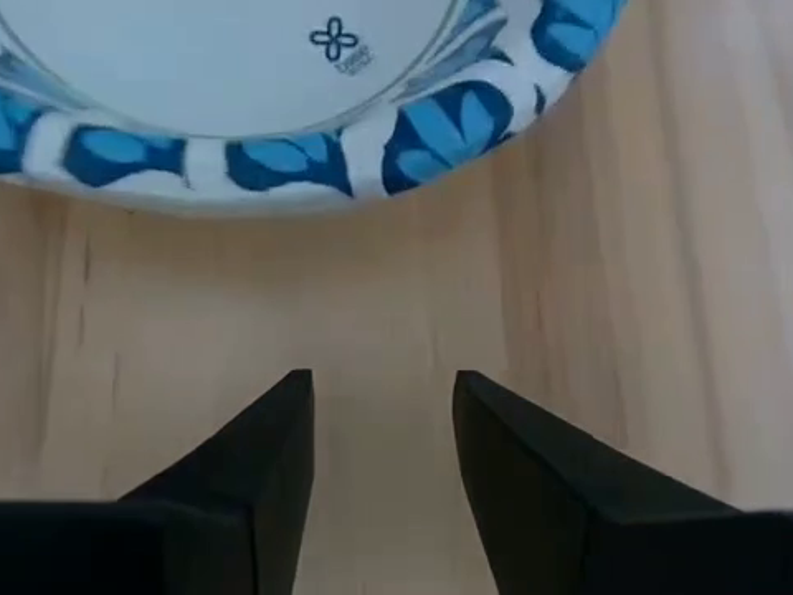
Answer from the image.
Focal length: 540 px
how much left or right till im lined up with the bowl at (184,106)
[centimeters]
Left: 4.7 centimeters.
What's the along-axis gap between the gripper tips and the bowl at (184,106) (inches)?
1.7 inches.
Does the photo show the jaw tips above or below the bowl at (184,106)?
Below.
